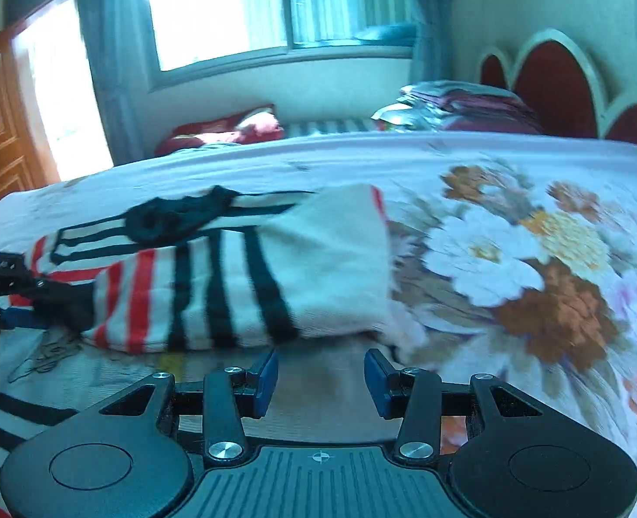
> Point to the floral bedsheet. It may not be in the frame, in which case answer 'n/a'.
(517,260)
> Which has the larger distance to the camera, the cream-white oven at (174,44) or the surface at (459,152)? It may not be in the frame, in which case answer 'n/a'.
n/a
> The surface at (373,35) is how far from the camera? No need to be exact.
The surface at (373,35) lies at roughly 165 cm from the camera.
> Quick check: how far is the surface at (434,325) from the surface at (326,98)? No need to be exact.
Going straight from the surface at (434,325) to the surface at (326,98) covers 182 cm.
